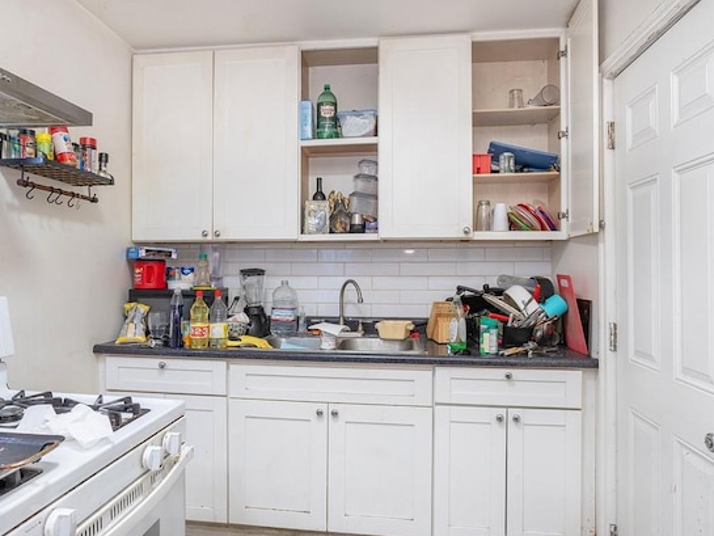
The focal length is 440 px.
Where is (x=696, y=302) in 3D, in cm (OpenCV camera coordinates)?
(92, 9, 124)

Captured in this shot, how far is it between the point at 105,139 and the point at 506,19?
199 centimetres

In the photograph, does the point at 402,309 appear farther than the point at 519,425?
Yes

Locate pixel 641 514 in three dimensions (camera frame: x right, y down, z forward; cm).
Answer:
(97, 84, 153)

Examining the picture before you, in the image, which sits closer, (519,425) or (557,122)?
(519,425)

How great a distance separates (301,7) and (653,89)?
142 centimetres

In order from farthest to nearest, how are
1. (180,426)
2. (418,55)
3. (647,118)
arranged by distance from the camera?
1. (418,55)
2. (647,118)
3. (180,426)

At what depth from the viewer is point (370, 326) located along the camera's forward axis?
2.39 meters

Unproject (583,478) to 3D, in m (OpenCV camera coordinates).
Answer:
(0.93, 0.87, 1.83)

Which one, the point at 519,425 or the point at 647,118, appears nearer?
the point at 647,118

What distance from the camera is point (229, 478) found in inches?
76.6

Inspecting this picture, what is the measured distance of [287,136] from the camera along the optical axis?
2.21 metres

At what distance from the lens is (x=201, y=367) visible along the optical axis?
6.43 feet

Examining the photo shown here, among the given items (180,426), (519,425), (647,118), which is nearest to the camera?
(180,426)

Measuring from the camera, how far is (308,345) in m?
2.30

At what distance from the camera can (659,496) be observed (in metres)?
1.42

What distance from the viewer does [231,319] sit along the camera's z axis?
223 cm

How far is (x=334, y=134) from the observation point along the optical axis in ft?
7.50

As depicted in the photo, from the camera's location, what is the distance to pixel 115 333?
218cm

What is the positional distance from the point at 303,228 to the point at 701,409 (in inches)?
67.9

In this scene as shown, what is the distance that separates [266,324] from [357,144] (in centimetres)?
106

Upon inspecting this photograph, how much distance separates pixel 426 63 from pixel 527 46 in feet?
1.79

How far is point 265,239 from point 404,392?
1024mm
